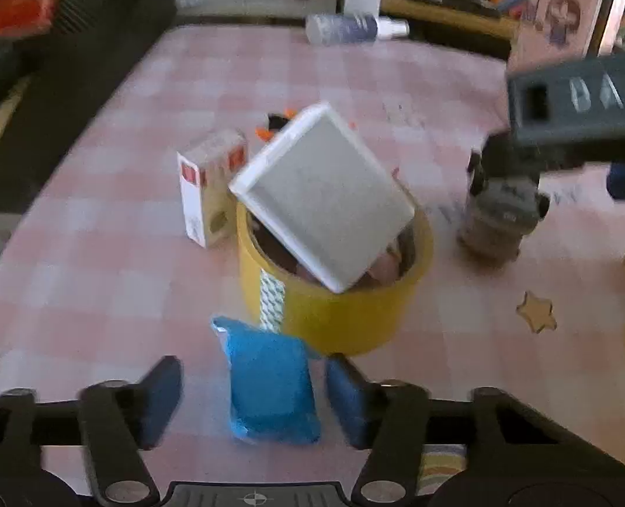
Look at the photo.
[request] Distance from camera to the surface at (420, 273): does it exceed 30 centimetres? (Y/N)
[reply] N.
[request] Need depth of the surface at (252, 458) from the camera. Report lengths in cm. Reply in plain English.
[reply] That's 15.2 centimetres.
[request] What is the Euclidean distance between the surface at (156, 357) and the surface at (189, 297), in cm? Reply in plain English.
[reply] The distance is about 3.5 centimetres.
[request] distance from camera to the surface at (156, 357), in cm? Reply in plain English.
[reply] That's 17.6 centimetres.
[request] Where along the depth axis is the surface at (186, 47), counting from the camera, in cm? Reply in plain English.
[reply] That's 39.6 centimetres.
